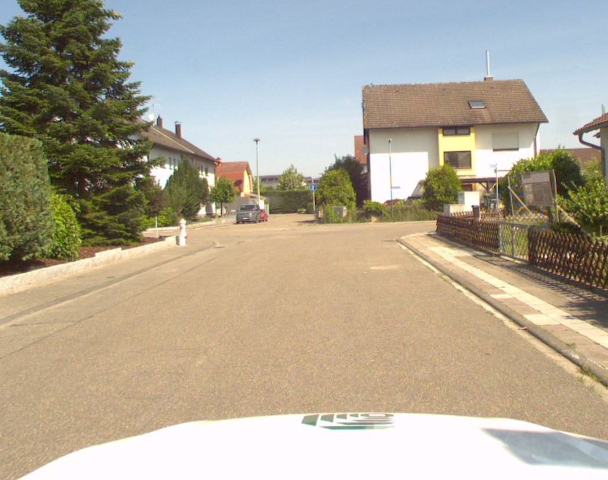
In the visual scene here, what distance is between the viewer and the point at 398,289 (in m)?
9.32

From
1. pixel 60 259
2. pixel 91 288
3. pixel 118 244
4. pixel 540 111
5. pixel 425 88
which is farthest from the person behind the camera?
pixel 425 88

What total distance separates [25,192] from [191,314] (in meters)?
6.08

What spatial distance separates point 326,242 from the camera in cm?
1969

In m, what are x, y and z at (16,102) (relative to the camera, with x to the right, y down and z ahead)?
(-8.84, -4.26, 17.90)

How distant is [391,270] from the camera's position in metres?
11.8

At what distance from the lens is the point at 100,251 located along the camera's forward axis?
15382 millimetres

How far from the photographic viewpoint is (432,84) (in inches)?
1816

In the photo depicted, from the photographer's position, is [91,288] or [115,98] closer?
[91,288]

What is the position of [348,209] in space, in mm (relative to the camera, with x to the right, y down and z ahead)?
(3083, -2078, 37396)

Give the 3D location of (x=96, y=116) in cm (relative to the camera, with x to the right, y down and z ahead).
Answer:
(-630, -379, 1764)

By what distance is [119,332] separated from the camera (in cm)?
690

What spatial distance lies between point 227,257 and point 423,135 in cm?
2942

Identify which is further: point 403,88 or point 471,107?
point 403,88

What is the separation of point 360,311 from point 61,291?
231 inches

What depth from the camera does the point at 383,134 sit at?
42214 millimetres

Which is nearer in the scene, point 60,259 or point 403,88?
point 60,259

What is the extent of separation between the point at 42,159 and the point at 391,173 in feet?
107

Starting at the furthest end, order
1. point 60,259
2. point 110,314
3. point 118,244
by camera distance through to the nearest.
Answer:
point 118,244, point 60,259, point 110,314

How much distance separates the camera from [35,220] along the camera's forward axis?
1209 centimetres

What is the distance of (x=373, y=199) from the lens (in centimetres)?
4267

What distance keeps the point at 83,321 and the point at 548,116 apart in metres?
40.1

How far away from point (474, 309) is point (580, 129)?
12.7m
